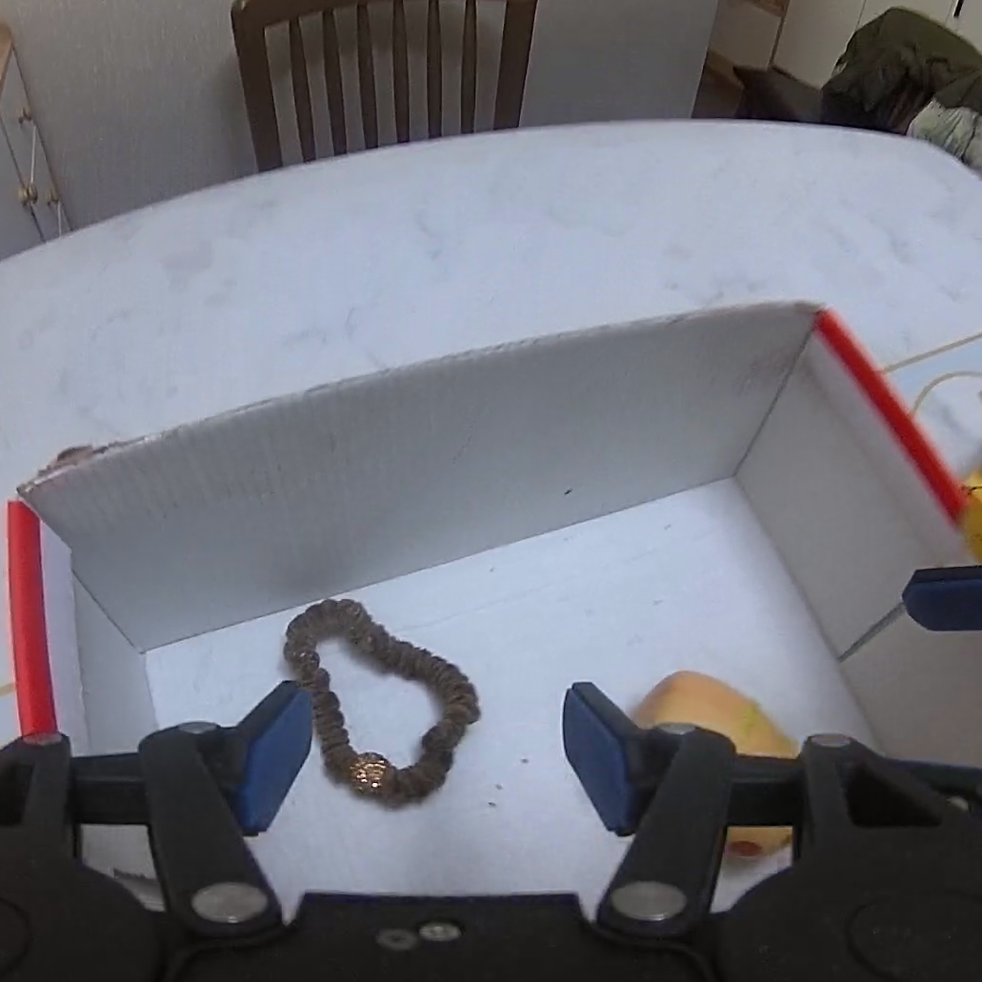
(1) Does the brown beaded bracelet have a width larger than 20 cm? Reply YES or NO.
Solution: NO
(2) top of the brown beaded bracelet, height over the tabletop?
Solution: 1.6 cm
